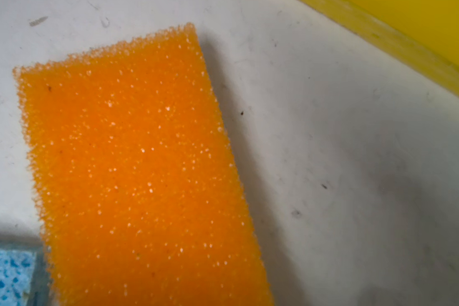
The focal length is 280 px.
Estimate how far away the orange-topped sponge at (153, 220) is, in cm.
9.4
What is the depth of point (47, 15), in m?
0.125
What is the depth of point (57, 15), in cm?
12.5
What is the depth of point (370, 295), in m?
0.113
